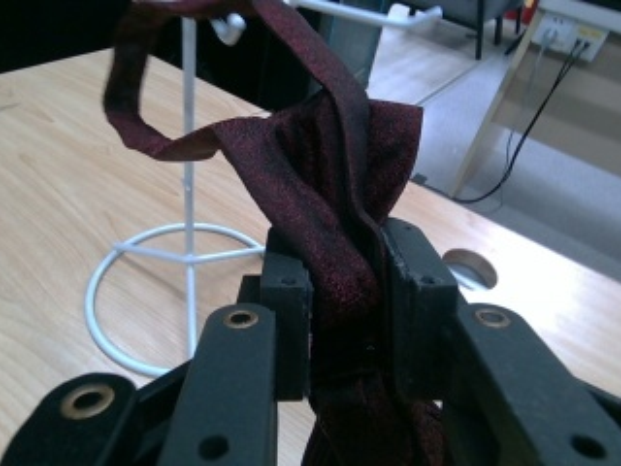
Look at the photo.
Say the depth of the surface at [251, 313].
7.2 cm.
How much is the distance from the surface at [196, 202] to the surface at [30, 109]?
23.0 cm.
is the surface at [179, 251] further away than 70 cm from cam
Nope.
Who is nearer to the camera, the surface at [476, 193] or the surface at [196, 202]?
The surface at [196, 202].
How far away from the viewer does the surface at [30, 109] sit?
43.9 cm.
10 cm — is the surface at [346, 433] closer than that to the camera?
Yep.
How much distance separates the camera from the surface at [559, 26]?
108.0 cm.
